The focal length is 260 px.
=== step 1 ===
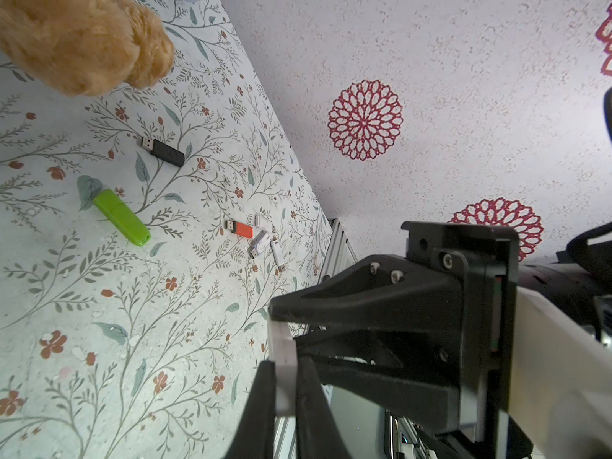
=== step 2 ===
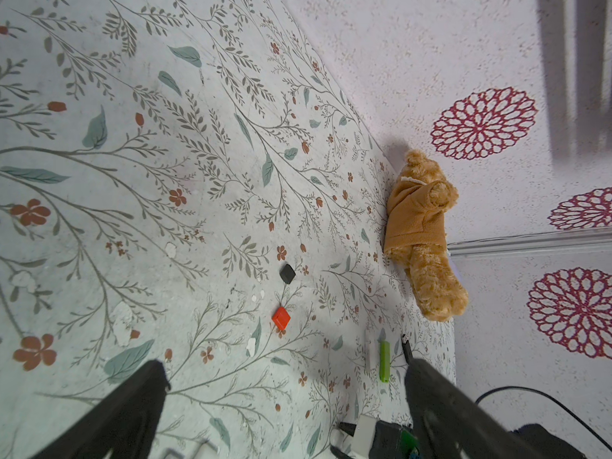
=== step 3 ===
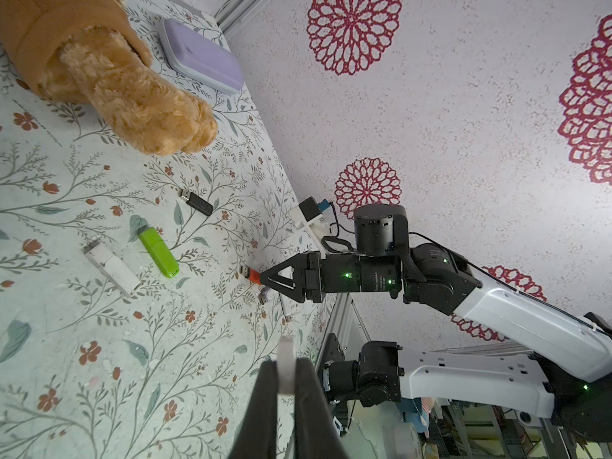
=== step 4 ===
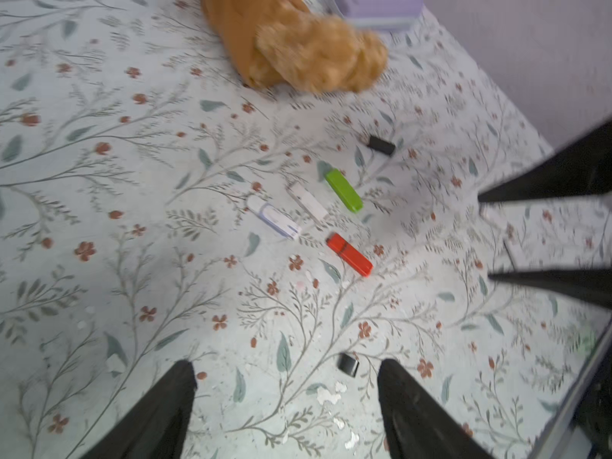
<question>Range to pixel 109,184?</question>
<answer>9.6 in</answer>
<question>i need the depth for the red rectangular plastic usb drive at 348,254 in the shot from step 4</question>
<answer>11.4 in</answer>
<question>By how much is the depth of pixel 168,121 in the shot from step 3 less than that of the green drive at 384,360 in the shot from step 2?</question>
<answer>8.3 in</answer>
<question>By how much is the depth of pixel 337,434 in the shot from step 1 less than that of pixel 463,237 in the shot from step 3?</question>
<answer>25.1 in</answer>
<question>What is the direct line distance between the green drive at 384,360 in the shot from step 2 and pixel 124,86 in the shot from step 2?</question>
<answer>18.7 in</answer>
